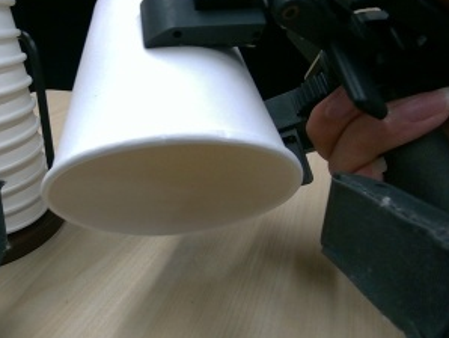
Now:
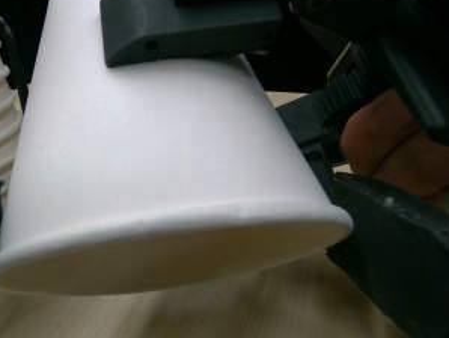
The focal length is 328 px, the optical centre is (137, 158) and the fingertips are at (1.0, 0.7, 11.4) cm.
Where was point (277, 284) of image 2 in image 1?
[262, 263]
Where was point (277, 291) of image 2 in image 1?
[262, 269]
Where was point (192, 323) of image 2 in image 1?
[188, 294]
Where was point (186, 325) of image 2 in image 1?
[182, 295]
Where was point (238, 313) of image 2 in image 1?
[228, 284]
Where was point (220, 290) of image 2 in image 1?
[214, 266]
